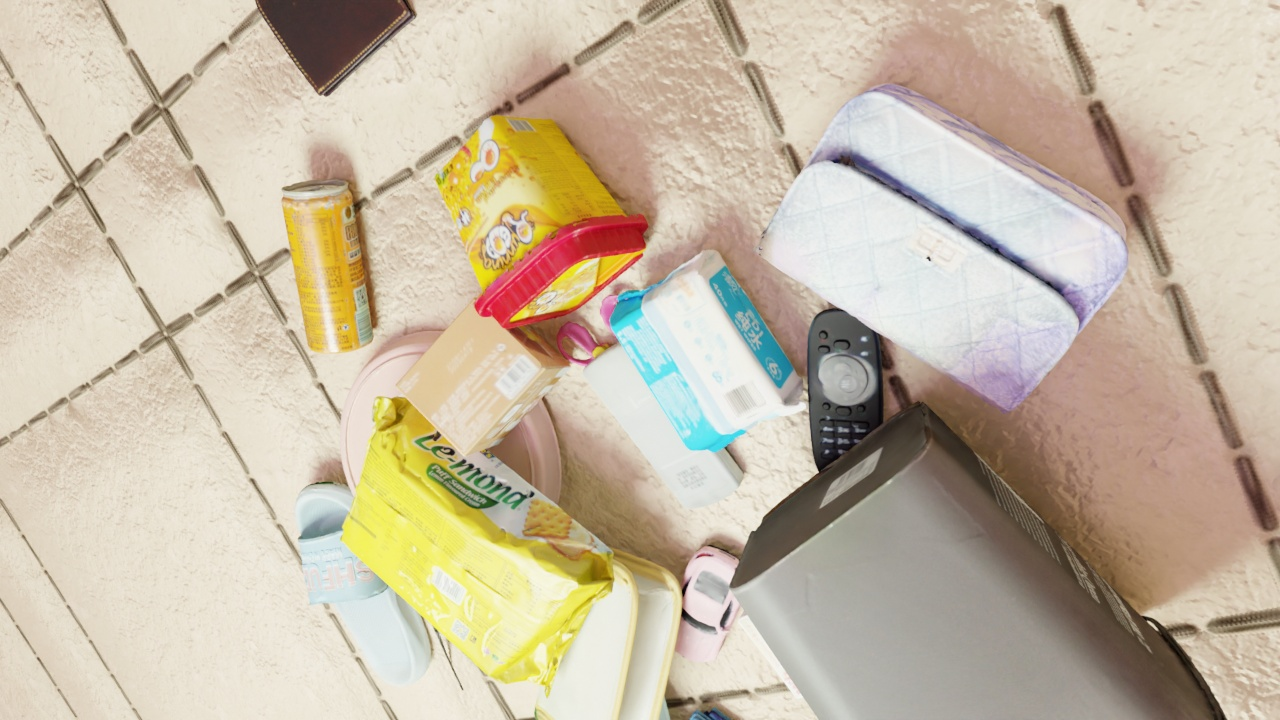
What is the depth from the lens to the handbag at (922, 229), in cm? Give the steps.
Opposite edges: (811, 155), (1088, 324)
Physical span across the view: about 19.8 cm
Apparent span = sqrt((1088 - 811)^2 + (324 - 155)^2) = 324 px
Focal length: about 920 px
Distance from the camera = focal length * physical span / apparent span = 920 * 19.8 / 324 = 56.2 cm
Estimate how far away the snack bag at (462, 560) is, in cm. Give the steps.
Opposite edges: (374, 401), (610, 591)
Physical span across the view: about 24.9 cm
Apparent span = sqrt((610 - 374)^2 + (591 - 401)^2) = 303 px
Distance from the camera = focal length * physical span / apparent span = 920 * 24.9 / 303 = 75.6 cm
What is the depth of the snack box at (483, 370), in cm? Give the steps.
Opposite edges: (537, 335), (443, 437)
Physical span across the view: about 10.9 cm
Apparent span = sqrt((537 - 443)^2 + (437 - 335)^2) = 139 px
Distance from the camera = focal length * physical span / apparent span = 920 * 10.9 / 139 = 72.1 cm
